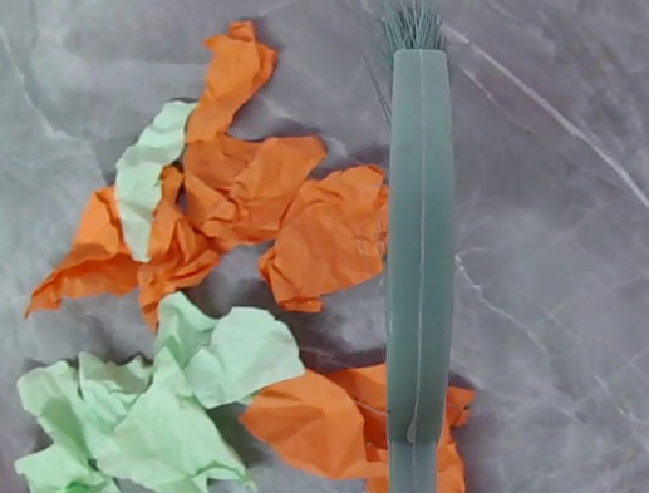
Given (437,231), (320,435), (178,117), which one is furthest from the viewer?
(178,117)

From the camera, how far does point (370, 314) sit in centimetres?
28.5

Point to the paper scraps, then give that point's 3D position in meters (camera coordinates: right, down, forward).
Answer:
(230, 309), at (-0.054, 0.034, 0.295)

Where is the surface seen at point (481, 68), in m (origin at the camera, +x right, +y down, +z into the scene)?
(0.089, -0.106, 0.289)

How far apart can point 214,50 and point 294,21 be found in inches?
2.05

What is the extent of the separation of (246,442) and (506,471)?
15.0 cm

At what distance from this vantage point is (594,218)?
0.898 ft

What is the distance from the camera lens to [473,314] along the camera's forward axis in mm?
278

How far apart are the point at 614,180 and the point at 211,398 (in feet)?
0.848

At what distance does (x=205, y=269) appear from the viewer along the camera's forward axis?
28.5 cm

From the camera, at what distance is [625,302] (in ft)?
0.877

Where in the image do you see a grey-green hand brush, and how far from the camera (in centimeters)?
(418, 271), 7.3 centimeters

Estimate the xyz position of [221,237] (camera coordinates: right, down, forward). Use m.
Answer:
(-0.057, -0.005, 0.289)

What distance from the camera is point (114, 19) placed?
1.056 feet

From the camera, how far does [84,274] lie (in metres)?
0.285

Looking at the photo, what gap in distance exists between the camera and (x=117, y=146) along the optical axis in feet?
1.025

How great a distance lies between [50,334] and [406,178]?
0.311 meters

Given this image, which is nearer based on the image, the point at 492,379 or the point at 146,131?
the point at 492,379

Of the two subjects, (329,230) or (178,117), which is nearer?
(329,230)
